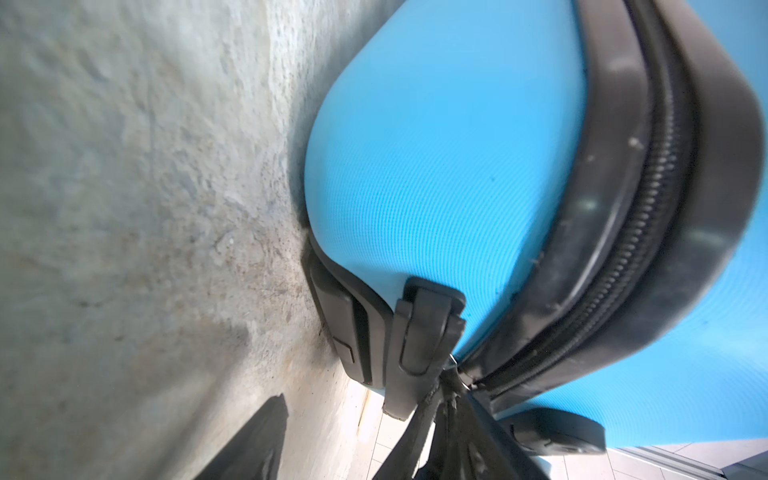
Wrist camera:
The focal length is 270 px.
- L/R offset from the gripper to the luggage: right by 5 centimeters
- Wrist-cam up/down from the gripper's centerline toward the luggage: up
